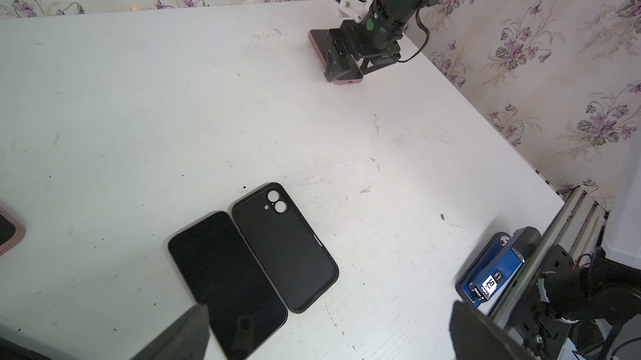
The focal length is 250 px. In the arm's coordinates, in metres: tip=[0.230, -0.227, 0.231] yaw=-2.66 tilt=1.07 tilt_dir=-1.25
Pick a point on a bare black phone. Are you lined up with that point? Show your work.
Bare black phone: at (228, 282)
Where the gripper would land, going straight down: (277, 338)
Gap right in the image: about -0.062 m
Gap up in the image: about 0.049 m
Image right, in the arm's axes = (cos(yaw), sin(yaw)) = (cos(-2.66), sin(-2.66)) = (-0.886, -0.463)
Image up, in the arm's axes = (-sin(yaw), cos(yaw)) = (0.463, -0.886)
Move = gap right * image right + gap up * image up = -0.062 * (-0.886, -0.463) + 0.049 * (0.463, -0.886) = (0.078, -0.015) m
Target = tip + move = (0.230, -0.227) + (0.078, -0.015) = (0.308, -0.242) m
Distance to move = sqrt(0.078^2 + (-0.015)^2) = 0.079 m
Lined up (within 0.02 m)? 0.079 >= 0.02, so no
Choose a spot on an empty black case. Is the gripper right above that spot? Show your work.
Empty black case: at (285, 249)
Where the gripper would land, going straight down: (277, 338)
Gap right in the image: about -0.001 m
Gap up in the image: about 0.091 m
Image right, in the arm's axes = (cos(yaw), sin(yaw)) = (cos(-2.66), sin(-2.66)) = (-0.886, -0.463)
Image up, in the arm's axes = (-sin(yaw), cos(yaw)) = (0.463, -0.886)
Move = gap right * image right + gap up * image up = -0.001 * (-0.886, -0.463) + 0.091 * (0.463, -0.886) = (0.043, -0.080) m
Target = tip + move = (0.230, -0.227) + (0.043, -0.080) = (0.273, -0.307) m
Distance to move = sqrt(0.043^2 + (-0.080)^2) = 0.091 m
Lined up (within 0.02 m)? 0.091 >= 0.02, so no
